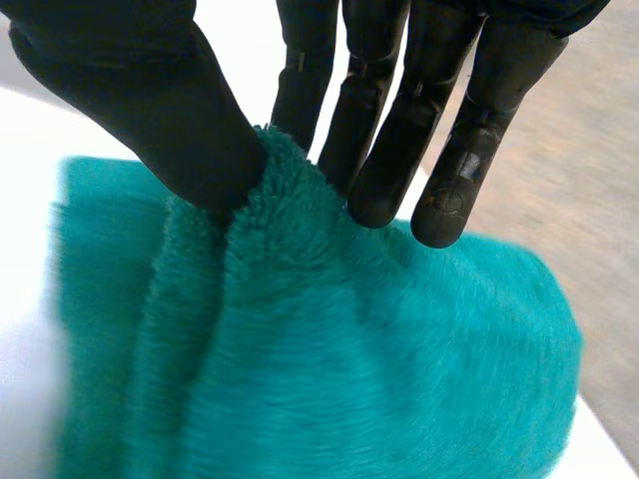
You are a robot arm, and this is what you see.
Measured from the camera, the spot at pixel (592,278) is 54.2 centimeters away.
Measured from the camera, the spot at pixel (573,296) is 55.4 centimeters away.
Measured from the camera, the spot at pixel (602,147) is 56.6 centimeters away.
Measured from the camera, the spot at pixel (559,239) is 58.3 centimeters away.
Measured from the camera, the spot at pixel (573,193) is 58.1 centimeters away.
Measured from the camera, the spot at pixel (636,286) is 50.5 centimeters away.
